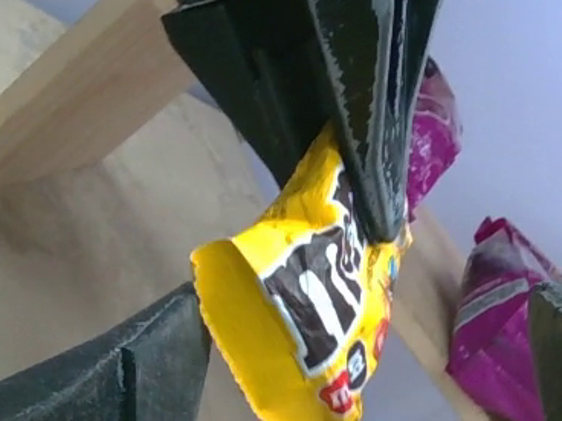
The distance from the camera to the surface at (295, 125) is 19 cm.
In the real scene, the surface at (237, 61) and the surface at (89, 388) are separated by 11 cm, point to point.
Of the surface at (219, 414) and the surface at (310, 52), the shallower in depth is the surface at (310, 52).
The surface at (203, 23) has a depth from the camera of 18 cm.
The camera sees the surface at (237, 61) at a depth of 19 cm.
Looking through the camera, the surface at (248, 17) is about 18 cm away.
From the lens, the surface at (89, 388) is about 9 cm away.
